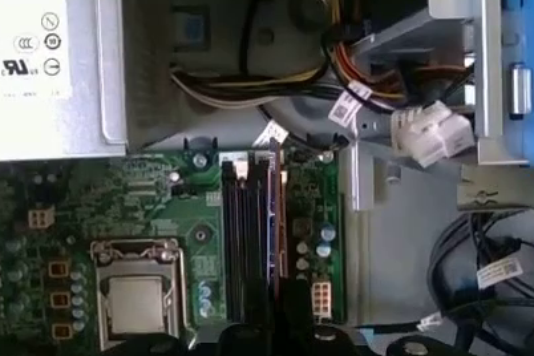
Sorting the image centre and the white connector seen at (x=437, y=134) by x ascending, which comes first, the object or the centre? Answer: The centre
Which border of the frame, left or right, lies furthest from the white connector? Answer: Left
